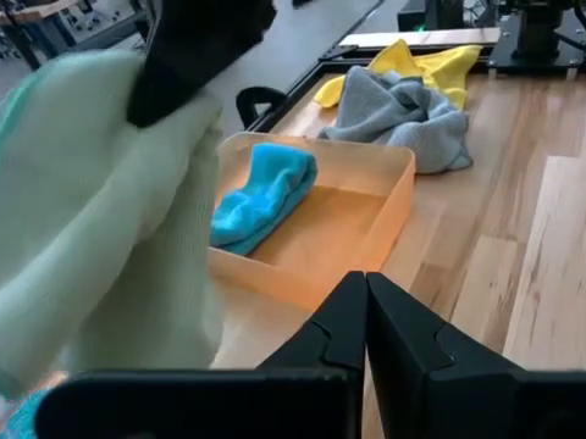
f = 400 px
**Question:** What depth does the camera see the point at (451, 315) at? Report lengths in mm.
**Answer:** 326

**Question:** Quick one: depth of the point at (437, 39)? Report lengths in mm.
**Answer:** 701

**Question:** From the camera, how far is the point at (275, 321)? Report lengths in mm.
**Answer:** 379

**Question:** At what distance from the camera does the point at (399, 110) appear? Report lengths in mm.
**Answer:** 510

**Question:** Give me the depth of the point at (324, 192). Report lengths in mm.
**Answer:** 499

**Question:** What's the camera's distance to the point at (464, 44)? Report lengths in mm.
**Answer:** 654

